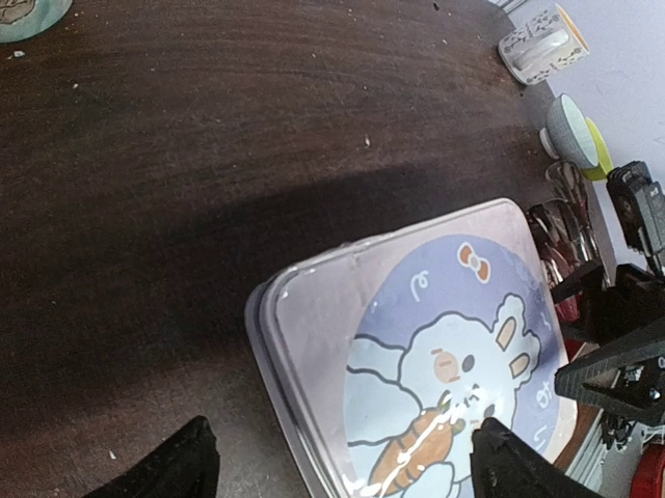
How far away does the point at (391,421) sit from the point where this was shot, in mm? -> 133 millimeters
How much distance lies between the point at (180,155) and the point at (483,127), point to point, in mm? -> 305 millimeters
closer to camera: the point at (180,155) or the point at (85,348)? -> The point at (85,348)
